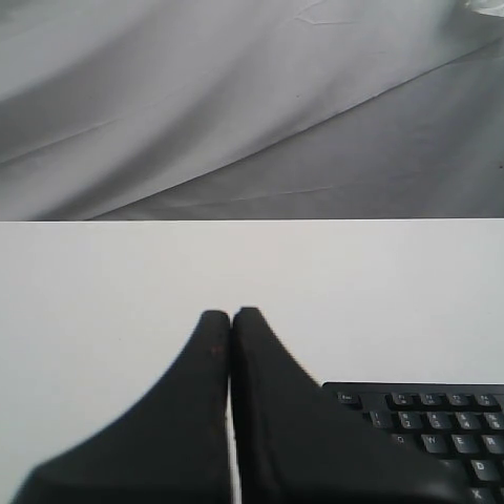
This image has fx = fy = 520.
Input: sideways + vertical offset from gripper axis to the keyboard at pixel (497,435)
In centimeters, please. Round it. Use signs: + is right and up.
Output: (16, -16)
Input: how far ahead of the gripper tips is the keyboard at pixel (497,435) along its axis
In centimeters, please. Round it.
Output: 15
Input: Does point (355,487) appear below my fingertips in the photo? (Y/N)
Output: Y
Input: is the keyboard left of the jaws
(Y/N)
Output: N
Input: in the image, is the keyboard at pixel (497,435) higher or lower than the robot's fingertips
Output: lower
